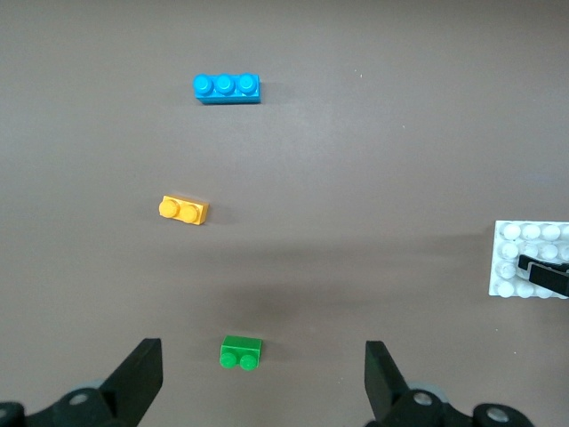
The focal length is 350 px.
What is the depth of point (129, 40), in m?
0.531
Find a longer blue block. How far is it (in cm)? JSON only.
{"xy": [228, 88], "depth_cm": 49.0}
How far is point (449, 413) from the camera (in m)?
0.102
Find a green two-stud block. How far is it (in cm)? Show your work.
Position in the image: (242, 351)
Edges: (221, 350), (260, 355)
Apparent span = √((260 - 221)² + (355 - 350)²) = 39 px
Actual span ≈ 6.4 cm
Distance from the camera = focal length · actual span / apparent span = 350 · 6.4 / 39 = 57.4 cm
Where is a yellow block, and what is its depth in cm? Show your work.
Position in the image: (184, 209)
Edges: (159, 205), (206, 215)
Apparent span = √((206 - 159)² + (215 - 205)²) = 48 px
Actual span ≈ 7.0 cm
Distance from the camera = focal length · actual span / apparent span = 350 · 7.0 / 48 = 51.0 cm
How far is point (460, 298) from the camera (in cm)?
57.8
